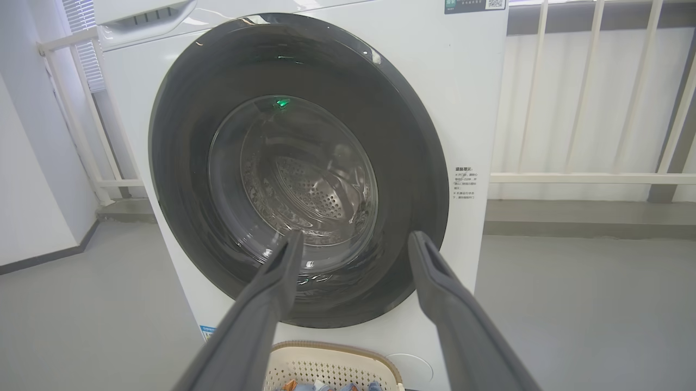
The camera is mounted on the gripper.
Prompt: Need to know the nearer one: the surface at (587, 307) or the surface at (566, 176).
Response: the surface at (587, 307)

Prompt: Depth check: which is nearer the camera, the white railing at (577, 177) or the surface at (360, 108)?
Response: the surface at (360, 108)

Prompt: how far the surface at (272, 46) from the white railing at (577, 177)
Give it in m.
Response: 1.285 m

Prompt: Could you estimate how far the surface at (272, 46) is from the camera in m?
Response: 0.317 m

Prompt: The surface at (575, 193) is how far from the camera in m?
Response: 1.177 m

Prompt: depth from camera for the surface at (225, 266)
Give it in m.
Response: 0.474 m

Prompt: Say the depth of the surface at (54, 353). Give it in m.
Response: 0.694 m

